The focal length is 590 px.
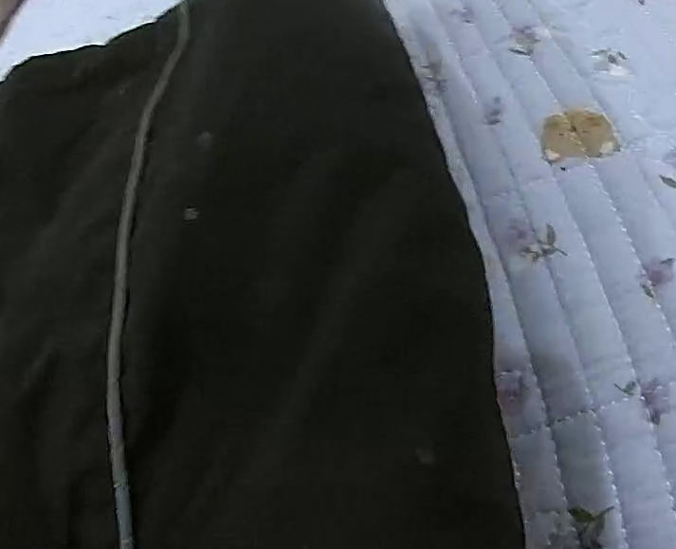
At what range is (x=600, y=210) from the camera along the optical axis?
128 millimetres

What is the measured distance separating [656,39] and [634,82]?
0.019 m

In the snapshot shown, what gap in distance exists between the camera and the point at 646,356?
0.108m

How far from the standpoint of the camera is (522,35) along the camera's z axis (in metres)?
0.168

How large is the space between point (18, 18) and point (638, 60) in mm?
1407

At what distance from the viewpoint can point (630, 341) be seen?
11.2cm

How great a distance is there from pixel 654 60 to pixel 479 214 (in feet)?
0.221

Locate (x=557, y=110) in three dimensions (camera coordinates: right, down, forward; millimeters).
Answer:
(59, -47, 148)

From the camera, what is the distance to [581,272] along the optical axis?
0.124 metres

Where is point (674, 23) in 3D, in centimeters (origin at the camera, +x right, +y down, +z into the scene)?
(9.4, -7.6, 13.6)

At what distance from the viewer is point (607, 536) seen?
0.095 metres

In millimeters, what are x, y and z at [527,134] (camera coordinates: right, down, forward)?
(51, -39, 150)

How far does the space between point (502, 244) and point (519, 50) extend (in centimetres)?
7.0

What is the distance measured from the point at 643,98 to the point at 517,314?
0.067 m

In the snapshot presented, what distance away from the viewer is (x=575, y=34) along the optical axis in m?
0.155

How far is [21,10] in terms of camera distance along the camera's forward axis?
117.7 centimetres

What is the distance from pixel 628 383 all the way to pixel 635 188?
1.81 inches

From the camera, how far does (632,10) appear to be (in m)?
0.146
